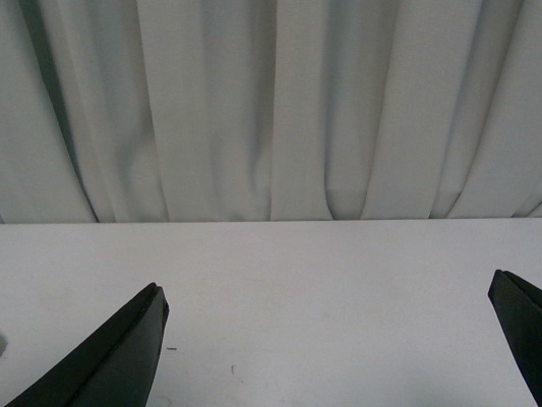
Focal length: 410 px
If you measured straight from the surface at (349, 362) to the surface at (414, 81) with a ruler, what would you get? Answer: 0.303 meters
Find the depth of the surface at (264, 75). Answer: 0.458 meters
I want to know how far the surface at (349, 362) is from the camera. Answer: 0.385 meters
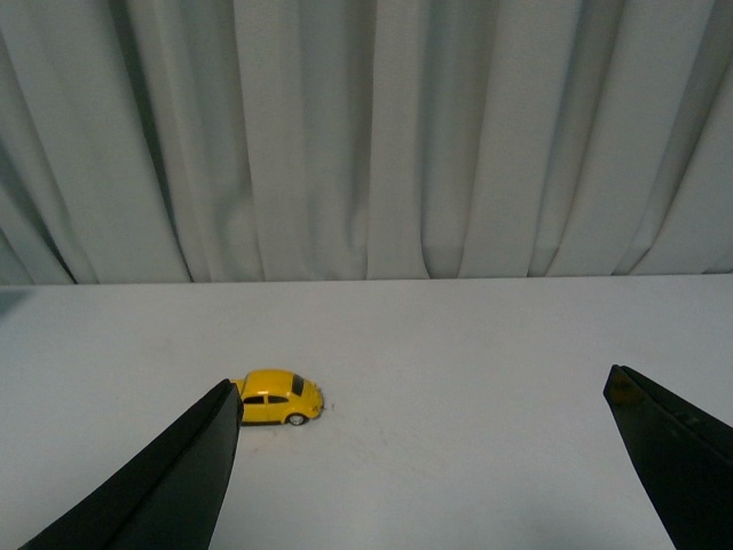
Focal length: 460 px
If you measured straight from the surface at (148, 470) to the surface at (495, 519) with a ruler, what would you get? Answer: 0.333 meters
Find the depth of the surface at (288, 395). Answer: 0.381 meters
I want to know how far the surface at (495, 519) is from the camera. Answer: 0.340 meters
